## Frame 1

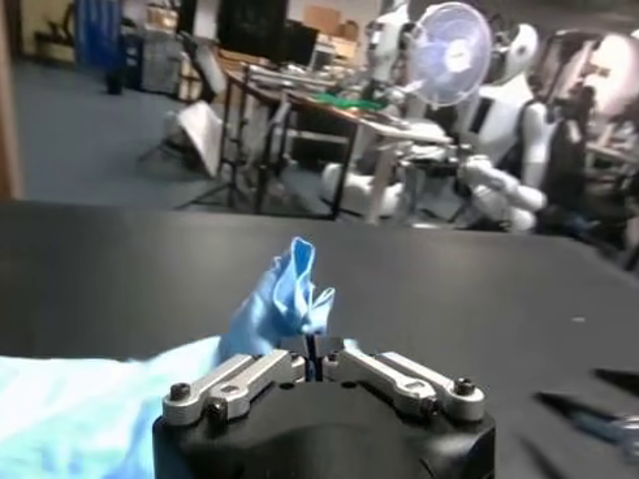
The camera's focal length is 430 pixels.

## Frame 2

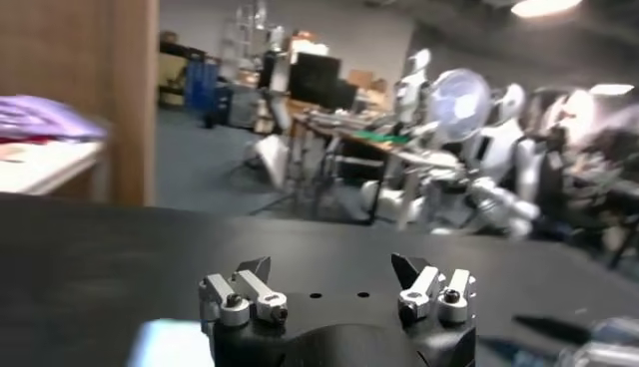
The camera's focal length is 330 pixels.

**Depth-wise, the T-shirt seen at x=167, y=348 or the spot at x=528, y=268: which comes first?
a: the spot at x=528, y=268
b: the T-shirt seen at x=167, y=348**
b

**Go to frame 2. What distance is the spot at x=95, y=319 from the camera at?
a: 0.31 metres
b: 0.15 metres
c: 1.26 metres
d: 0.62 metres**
a

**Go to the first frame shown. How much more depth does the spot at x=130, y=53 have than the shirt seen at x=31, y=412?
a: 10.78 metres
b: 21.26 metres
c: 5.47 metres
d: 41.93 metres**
c

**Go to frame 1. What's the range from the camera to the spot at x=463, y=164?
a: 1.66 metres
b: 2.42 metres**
a

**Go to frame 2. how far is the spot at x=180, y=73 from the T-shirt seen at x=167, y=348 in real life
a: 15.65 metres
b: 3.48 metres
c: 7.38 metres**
c

